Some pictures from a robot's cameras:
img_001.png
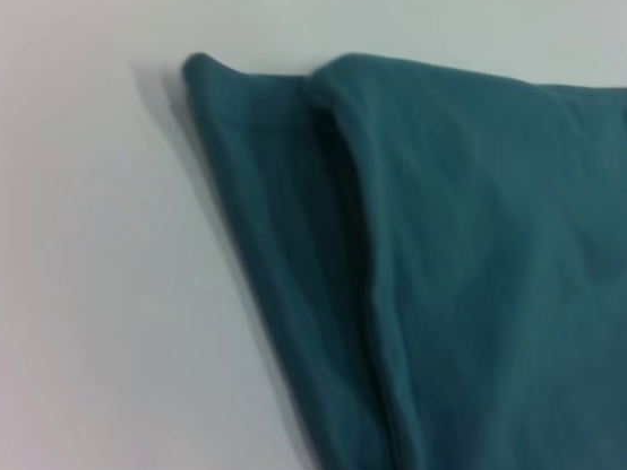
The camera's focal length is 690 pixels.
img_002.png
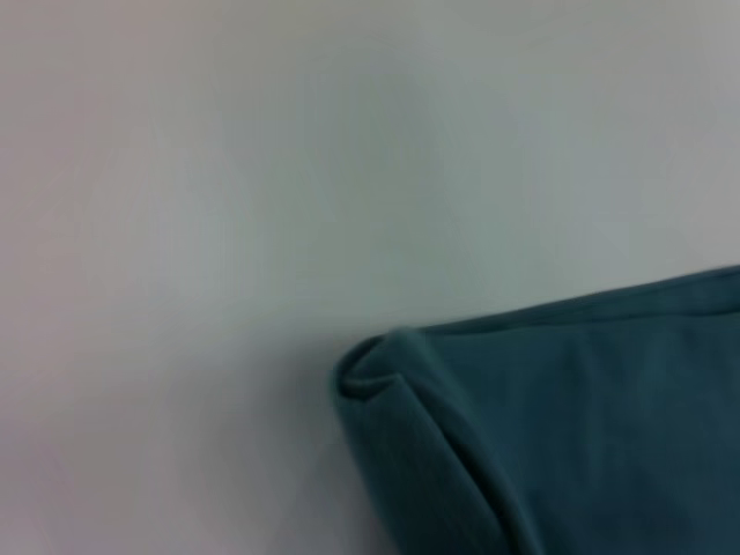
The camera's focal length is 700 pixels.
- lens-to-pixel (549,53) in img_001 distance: 41.7 cm
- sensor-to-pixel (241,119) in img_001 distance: 24.6 cm
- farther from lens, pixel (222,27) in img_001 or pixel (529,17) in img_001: pixel (529,17) in img_001
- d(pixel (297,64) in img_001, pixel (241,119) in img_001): 4.8 cm
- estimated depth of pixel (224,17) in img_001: 26.7 cm
